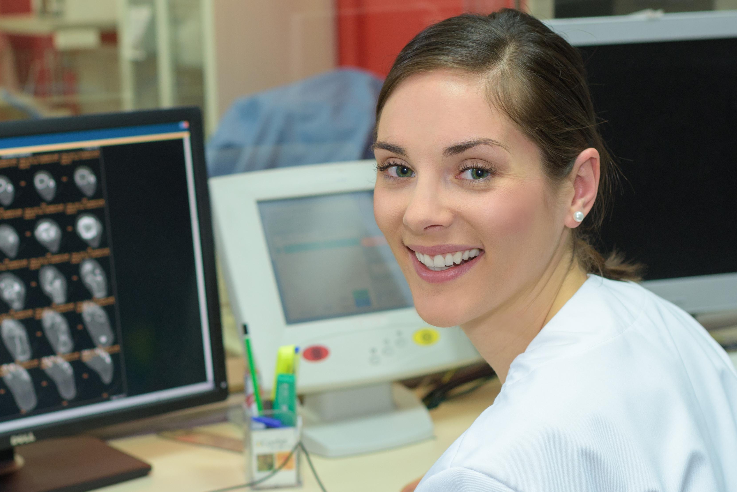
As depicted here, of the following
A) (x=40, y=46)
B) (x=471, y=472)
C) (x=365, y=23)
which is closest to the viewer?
(x=471, y=472)

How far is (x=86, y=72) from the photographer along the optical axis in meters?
4.17

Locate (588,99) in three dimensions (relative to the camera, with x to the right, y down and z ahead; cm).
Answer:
(17, -12, 98)

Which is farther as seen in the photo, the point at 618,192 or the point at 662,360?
the point at 618,192

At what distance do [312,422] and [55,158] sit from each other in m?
0.47

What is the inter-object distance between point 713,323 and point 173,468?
101 cm

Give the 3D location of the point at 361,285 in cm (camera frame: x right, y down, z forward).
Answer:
(-1, 5, 156)

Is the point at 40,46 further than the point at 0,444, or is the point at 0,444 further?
the point at 40,46

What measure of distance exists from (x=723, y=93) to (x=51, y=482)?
1020 mm

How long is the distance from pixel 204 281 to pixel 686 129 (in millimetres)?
681

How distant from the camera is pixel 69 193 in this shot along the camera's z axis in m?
1.37

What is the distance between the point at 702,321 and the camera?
2035mm

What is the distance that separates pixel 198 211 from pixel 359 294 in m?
0.24

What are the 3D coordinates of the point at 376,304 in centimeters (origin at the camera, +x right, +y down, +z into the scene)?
(1, 8, 156)

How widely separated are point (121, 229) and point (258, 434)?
0.29 meters

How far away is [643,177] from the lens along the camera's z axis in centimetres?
164

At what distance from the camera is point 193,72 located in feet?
12.5

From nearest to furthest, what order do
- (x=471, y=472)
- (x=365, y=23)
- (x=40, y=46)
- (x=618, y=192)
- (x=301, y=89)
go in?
(x=471, y=472), (x=618, y=192), (x=301, y=89), (x=365, y=23), (x=40, y=46)

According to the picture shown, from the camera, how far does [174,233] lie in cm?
145

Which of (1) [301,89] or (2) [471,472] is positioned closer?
(2) [471,472]

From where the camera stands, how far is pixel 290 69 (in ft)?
12.6

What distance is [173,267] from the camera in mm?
1448

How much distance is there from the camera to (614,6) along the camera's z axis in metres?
2.22
